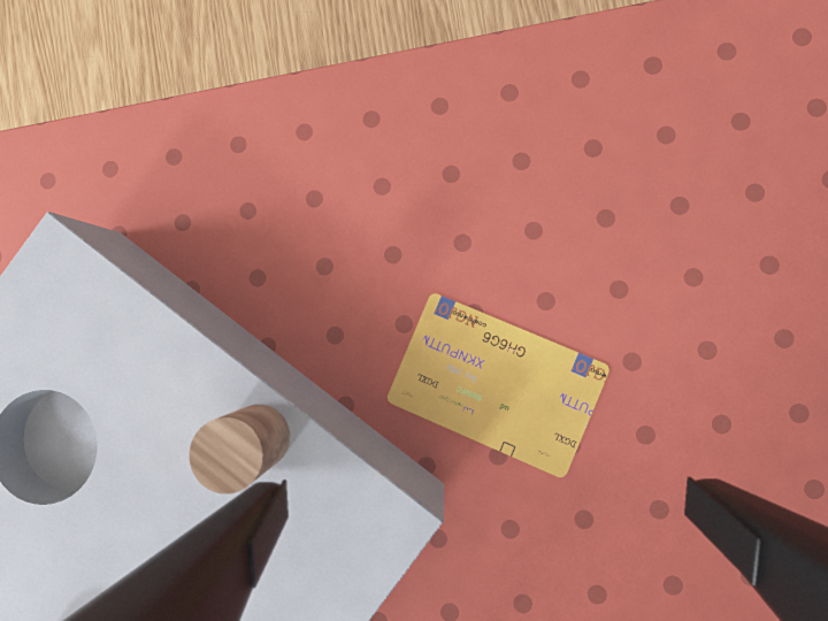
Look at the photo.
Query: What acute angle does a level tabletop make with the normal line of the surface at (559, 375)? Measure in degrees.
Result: 90 deg
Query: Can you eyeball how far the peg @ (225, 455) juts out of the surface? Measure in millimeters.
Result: 26mm
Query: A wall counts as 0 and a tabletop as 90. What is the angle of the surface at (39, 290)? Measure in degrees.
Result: 90 deg
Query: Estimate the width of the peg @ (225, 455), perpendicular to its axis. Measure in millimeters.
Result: 24mm
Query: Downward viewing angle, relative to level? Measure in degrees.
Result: 85 deg
